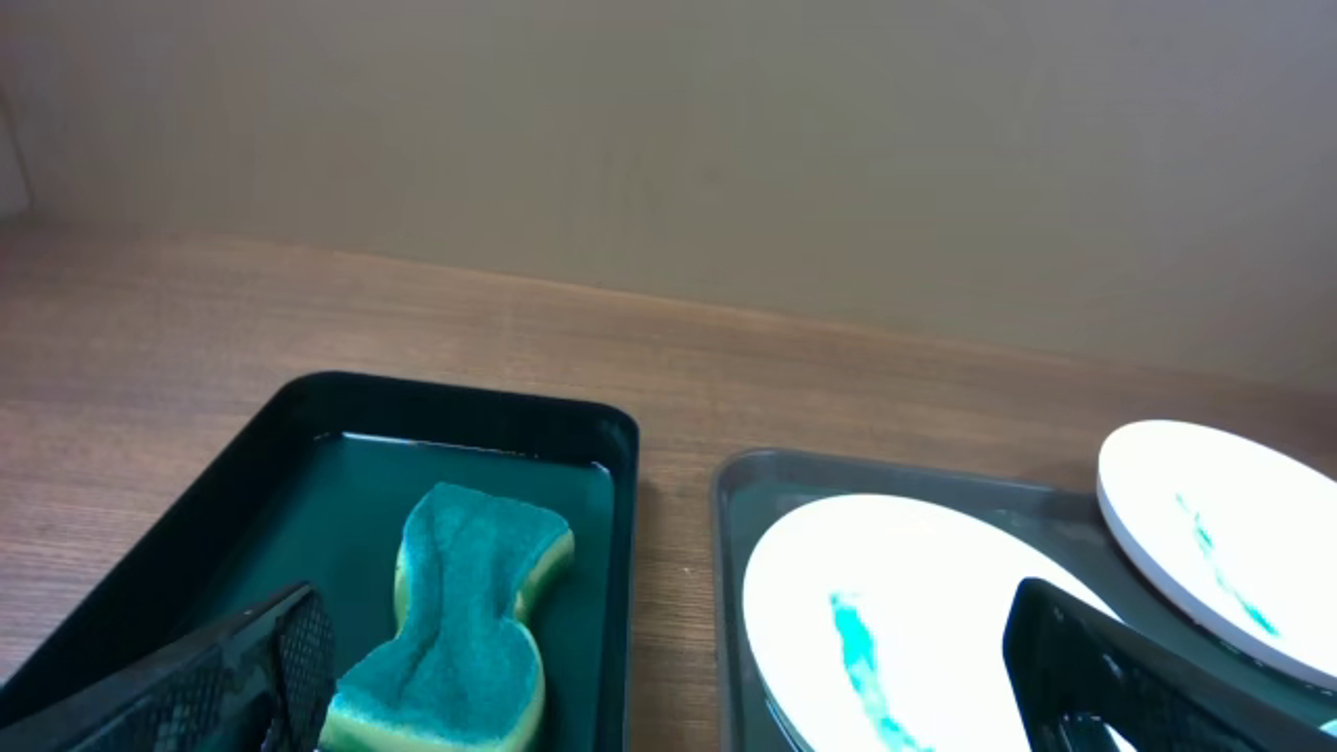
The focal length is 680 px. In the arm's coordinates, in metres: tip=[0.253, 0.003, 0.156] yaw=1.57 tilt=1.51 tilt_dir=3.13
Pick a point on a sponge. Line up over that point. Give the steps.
Sponge: at (443, 690)
Spot straight below the gripper: below the image
Error right in the image ≈ -0.054 m
Error up in the image ≈ 0.078 m
Image right, in the arm's axes = (cos(yaw), sin(yaw)) = (cos(1.57), sin(1.57)) = (0.001, 1.000)
Image up, in the arm's axes = (-sin(yaw), cos(yaw)) = (-1.000, 0.001)
Move = error right × image right + error up × image up = -0.054 × (0.001, 1.000) + 0.078 × (-1.000, 0.001) = (-0.078, -0.054) m
Target = tip + move = (0.253, 0.003) + (-0.078, -0.054) = (0.175, -0.051) m
Length of the move = √((-0.078)² + (-0.054)²) = 0.095 m
Lined up before the move (within 0.02 m)? 0.095 ≥ 0.02, so no
